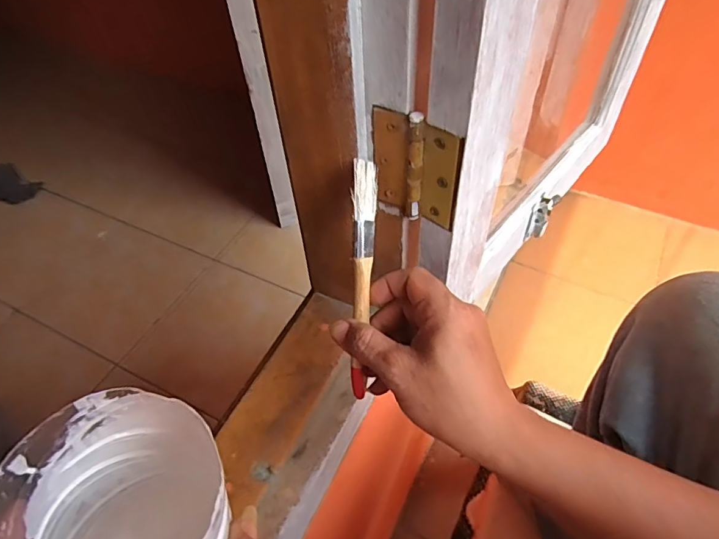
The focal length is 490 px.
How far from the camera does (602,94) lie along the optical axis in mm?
538

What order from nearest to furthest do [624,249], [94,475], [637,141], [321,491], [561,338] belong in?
[94,475] < [321,491] < [561,338] < [624,249] < [637,141]

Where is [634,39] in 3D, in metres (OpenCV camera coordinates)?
(0.279, -0.233, 0.493)

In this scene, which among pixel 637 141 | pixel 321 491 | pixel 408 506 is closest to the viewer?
pixel 321 491

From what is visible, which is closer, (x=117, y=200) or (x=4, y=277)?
(x=4, y=277)

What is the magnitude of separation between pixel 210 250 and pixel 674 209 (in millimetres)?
1549

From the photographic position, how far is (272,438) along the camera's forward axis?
406 mm

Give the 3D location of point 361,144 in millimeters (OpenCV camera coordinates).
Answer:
(1, -84, 329)

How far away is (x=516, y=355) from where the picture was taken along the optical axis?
1.22 metres

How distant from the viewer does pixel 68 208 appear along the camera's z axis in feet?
5.64

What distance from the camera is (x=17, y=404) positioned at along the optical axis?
1201mm

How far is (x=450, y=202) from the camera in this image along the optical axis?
325 mm

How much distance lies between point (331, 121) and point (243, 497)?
11.40 inches

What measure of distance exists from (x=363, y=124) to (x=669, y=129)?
158.1 centimetres

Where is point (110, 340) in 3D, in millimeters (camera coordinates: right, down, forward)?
(-675, 192, 1323)

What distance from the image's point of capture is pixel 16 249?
160.8cm

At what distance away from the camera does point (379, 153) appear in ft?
1.10

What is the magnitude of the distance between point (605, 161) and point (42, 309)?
1.88m

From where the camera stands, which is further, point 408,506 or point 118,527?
point 408,506

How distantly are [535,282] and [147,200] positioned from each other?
1.30 metres

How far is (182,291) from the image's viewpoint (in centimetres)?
142.8

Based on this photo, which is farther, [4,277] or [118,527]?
[4,277]

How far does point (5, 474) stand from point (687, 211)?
190.9cm
